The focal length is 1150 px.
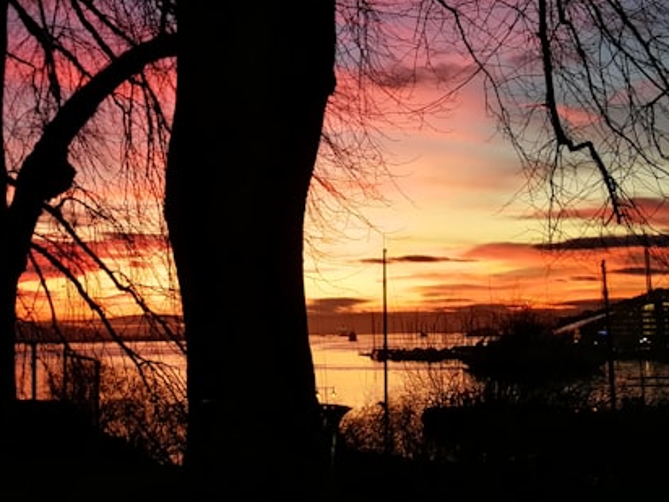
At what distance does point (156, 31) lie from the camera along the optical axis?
9807 mm

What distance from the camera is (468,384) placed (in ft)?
117

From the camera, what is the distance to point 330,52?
5.08 m

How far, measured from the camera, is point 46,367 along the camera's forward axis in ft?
62.1

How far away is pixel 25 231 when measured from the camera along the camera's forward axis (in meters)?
9.82

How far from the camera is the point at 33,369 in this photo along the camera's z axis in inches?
639

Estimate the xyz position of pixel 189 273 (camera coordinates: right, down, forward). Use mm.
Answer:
(-613, 100, 4883)

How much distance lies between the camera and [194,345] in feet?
15.9

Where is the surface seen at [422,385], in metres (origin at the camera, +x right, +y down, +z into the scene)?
(2.37, 3.68, 33.04)

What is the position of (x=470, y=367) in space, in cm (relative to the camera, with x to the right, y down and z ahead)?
(486, 422, 4408)

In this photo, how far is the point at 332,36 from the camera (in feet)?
16.7

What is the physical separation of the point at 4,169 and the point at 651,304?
6.19 m

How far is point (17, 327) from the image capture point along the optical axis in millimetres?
11788
